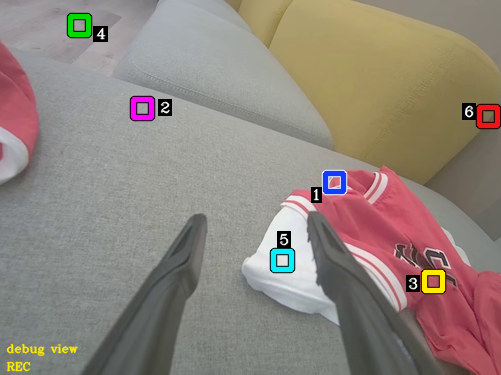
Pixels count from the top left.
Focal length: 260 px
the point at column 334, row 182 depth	0.29m
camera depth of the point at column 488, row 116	0.63m
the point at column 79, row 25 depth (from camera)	1.45m
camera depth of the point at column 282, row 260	0.19m
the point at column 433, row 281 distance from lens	0.22m
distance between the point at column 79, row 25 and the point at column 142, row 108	1.64m
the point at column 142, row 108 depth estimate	0.31m
